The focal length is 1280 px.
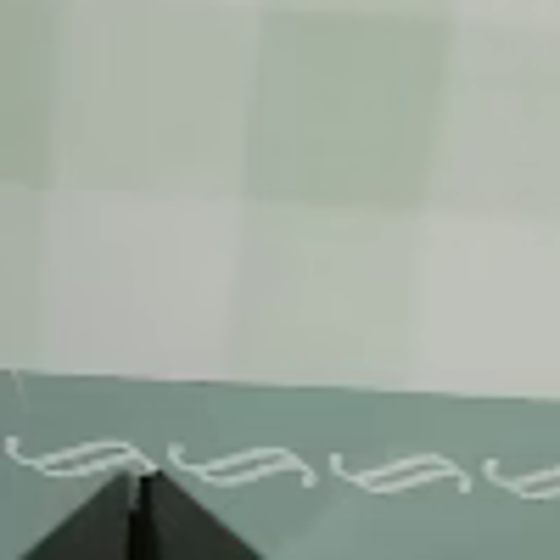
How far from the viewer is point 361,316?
29.6 centimetres

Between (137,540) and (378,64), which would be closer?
(137,540)

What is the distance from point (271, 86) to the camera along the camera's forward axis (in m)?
0.278

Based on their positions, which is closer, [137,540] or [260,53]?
[137,540]

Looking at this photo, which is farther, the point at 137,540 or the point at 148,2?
the point at 148,2

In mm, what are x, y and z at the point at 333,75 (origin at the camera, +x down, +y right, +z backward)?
(-44, 11, -280)

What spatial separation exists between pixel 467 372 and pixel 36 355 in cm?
9.9

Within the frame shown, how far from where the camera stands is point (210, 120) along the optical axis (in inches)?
10.94

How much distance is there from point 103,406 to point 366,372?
0.061 m

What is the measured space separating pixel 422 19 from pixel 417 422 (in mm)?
93

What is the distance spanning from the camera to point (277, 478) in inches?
11.91

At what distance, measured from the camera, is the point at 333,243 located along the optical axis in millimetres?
290

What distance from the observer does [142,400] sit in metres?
0.291

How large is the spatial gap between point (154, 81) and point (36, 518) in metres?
0.103

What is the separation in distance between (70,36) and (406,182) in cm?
8.1

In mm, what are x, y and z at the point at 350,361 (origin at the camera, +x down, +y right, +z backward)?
(19, 16, -298)

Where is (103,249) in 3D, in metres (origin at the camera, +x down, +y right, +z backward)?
(-0.007, -0.039, -0.281)

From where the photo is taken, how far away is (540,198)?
0.296 metres

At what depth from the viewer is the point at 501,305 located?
0.301m

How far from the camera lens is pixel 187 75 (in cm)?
27.4

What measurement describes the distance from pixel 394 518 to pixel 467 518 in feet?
0.057
